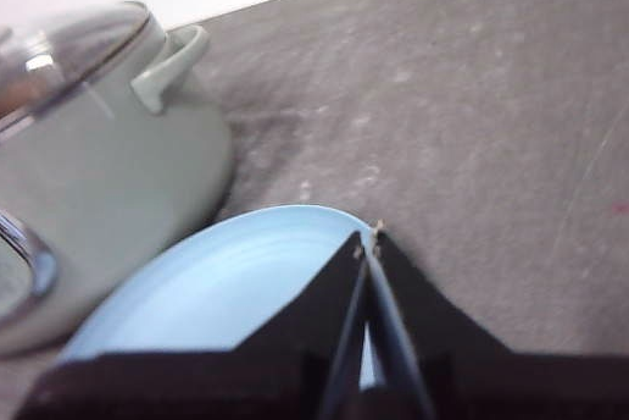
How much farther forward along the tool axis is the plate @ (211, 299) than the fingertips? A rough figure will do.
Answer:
16cm.
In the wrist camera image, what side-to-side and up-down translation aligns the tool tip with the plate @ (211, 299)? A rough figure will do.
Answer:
Left by 9cm, down by 13cm.
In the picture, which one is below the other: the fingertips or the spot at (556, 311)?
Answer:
The spot at (556, 311).
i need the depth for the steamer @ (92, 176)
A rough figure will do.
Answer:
31cm.
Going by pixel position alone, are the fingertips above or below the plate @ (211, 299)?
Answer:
Above.
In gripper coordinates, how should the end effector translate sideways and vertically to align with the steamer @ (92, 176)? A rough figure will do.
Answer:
Left by 16cm, down by 6cm.
